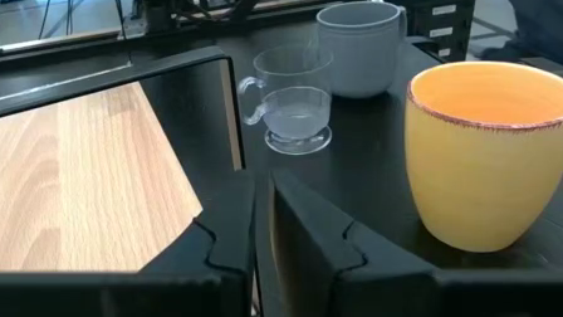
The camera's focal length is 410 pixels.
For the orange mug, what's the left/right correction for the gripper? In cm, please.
Right by 13.5 cm.
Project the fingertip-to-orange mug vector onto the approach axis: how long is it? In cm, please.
10.1 cm.
